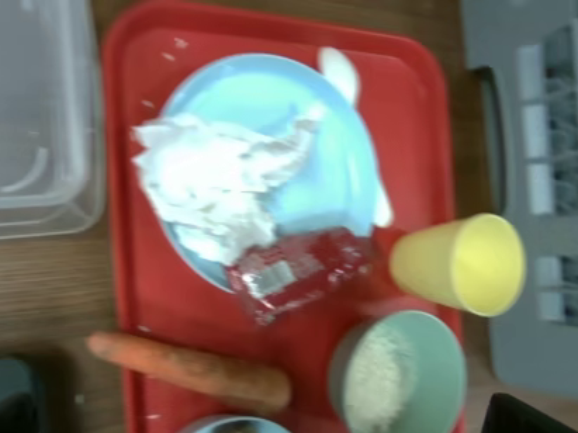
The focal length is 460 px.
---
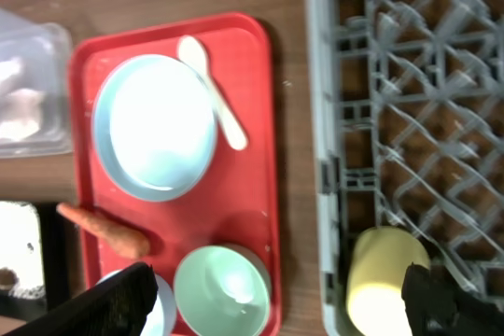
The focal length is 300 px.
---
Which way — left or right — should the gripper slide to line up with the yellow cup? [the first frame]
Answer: right
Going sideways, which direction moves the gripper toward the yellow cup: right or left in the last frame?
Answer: right
